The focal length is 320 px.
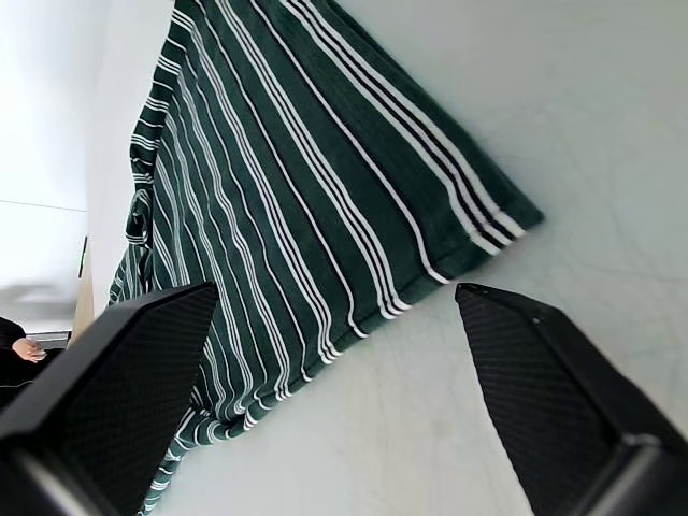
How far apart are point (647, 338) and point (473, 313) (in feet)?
0.126

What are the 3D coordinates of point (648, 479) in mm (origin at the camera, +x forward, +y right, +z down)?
(43, 41, 27)

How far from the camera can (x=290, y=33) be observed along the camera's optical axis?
0.541 feet

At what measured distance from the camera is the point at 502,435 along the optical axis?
78 millimetres

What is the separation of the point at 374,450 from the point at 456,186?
0.105 meters

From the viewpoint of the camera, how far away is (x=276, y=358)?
0.570 ft

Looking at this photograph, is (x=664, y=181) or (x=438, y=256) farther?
(x=438, y=256)

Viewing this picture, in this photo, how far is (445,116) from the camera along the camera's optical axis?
107mm

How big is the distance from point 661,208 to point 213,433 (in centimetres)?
24.3

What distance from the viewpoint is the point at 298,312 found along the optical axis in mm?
160

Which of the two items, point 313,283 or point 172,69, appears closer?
point 313,283

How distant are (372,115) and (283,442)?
0.535 ft

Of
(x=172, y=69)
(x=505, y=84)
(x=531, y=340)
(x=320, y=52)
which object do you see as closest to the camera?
(x=531, y=340)

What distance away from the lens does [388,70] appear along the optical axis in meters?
0.124

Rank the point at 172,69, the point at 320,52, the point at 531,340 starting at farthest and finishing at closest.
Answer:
the point at 172,69 → the point at 320,52 → the point at 531,340

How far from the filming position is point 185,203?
26.9 centimetres

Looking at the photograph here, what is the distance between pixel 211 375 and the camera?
0.225m

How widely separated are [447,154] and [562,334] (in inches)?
2.63

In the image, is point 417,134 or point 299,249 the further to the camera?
point 299,249

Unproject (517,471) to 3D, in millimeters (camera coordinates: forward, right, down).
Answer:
(73, 38, 44)

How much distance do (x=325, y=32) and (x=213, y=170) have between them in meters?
0.124

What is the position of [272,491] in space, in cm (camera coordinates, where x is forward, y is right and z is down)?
(17.6, -4.0, 11.6)

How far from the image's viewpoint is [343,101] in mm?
140
